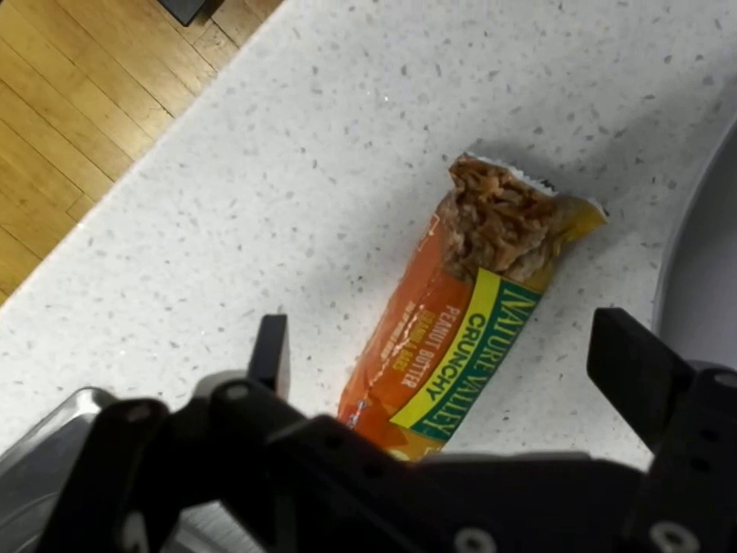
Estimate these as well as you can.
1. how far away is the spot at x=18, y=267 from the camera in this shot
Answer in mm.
That's 1086 millimetres.
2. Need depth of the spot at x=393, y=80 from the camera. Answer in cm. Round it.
Estimated at 18 centimetres.
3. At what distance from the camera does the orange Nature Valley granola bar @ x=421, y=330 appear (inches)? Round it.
7 inches or so.
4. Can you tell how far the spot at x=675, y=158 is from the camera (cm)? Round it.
It's roughly 19 centimetres from the lens.
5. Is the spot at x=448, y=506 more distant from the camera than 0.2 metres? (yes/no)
No.
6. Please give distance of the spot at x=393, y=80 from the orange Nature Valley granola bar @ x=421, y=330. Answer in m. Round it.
Estimated: 0.08 metres.
